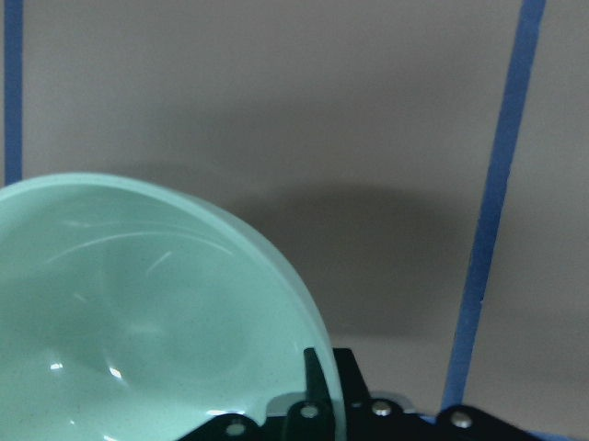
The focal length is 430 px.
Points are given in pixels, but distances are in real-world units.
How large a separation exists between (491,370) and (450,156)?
0.12 m

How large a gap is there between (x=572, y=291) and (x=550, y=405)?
0.212 feet

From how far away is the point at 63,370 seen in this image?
0.591 ft

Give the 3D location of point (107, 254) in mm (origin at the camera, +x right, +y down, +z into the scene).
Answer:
(-79, 13, 178)

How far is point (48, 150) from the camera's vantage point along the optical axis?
231 millimetres

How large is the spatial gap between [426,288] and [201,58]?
0.17m

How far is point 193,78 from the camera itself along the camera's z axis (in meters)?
0.22

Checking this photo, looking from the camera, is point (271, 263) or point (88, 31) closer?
point (271, 263)

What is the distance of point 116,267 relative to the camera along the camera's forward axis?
0.18 metres

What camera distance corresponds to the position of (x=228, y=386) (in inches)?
7.20

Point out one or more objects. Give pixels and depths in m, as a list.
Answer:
- green bowl (138,311): 0.186 m

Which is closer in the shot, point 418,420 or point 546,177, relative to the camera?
point 418,420

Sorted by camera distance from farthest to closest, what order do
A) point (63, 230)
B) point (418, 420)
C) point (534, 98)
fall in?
point (534, 98), point (63, 230), point (418, 420)

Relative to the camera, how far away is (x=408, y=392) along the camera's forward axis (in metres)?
0.23

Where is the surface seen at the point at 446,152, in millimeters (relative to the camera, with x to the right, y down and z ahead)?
(74, -35, 211)

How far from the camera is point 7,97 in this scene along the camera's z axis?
0.23 m

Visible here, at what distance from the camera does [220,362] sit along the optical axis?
184 mm

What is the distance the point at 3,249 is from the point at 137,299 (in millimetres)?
54
